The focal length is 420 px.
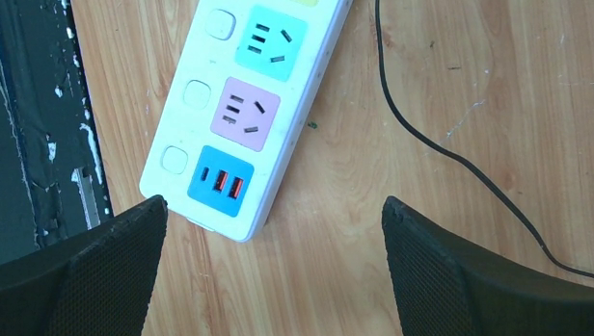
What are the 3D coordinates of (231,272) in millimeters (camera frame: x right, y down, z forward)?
(-44, 71, 284)

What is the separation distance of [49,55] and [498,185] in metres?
0.311

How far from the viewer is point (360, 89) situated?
247mm

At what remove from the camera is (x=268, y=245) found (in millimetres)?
275

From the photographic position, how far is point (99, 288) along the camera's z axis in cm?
9.8

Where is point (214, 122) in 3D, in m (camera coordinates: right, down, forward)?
(-0.048, -0.026, 0.237)

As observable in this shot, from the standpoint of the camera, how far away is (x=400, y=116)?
244 millimetres

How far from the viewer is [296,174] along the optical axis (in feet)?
0.866

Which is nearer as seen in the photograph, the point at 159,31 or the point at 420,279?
the point at 420,279

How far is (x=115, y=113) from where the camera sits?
0.285 meters

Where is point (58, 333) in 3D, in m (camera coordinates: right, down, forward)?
(-0.047, 0.033, 0.081)

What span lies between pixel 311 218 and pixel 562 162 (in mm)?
146

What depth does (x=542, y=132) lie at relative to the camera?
230 mm

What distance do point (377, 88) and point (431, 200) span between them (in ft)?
0.244

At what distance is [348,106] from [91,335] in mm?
190

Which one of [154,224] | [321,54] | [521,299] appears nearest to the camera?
[521,299]

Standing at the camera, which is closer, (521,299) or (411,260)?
(521,299)

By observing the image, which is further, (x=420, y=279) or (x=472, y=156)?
(x=472, y=156)

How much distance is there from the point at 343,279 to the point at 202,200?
0.337 feet

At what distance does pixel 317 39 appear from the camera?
8.59 inches

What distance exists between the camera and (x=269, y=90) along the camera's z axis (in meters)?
0.228

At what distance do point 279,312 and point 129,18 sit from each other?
222 millimetres

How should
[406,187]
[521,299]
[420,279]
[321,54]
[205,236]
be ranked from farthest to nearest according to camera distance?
1. [205,236]
2. [406,187]
3. [321,54]
4. [420,279]
5. [521,299]
